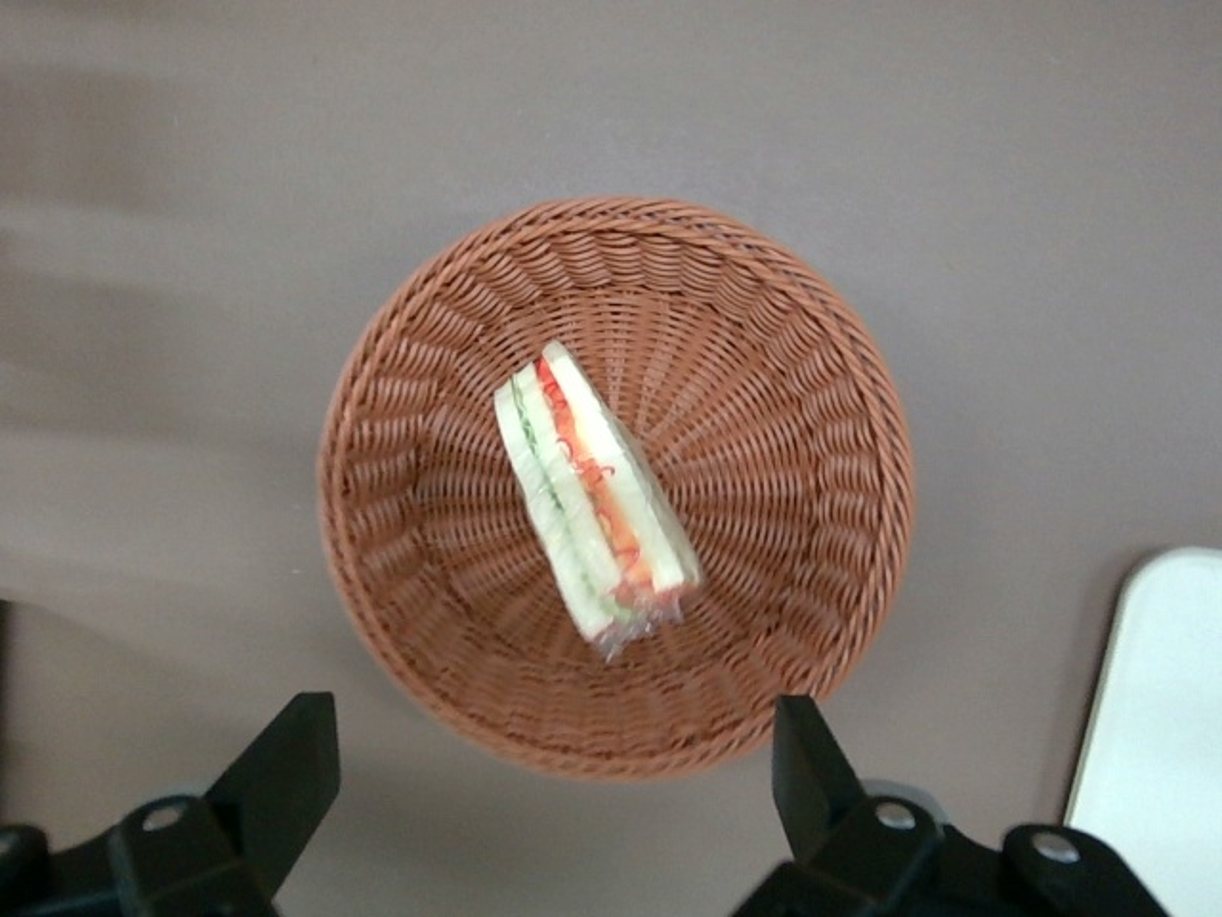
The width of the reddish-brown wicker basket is 289 mm.
